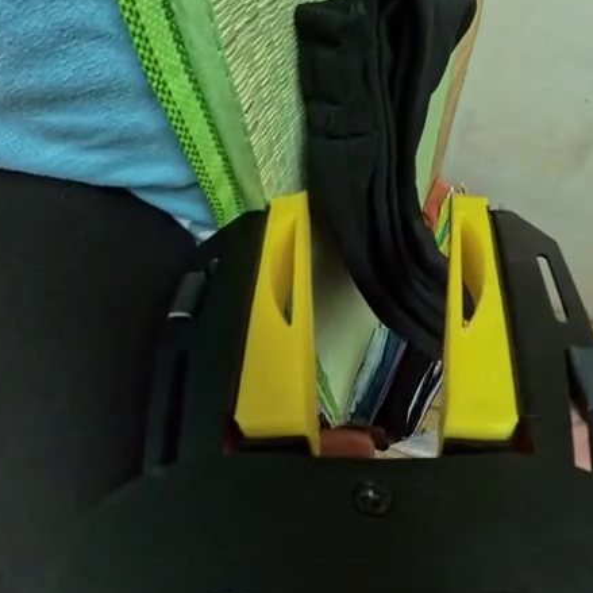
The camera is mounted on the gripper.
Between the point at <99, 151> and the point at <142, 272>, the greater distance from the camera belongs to the point at <142, 272>.
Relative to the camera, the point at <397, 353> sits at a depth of 1.7 m.
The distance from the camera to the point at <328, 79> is 0.3 m.
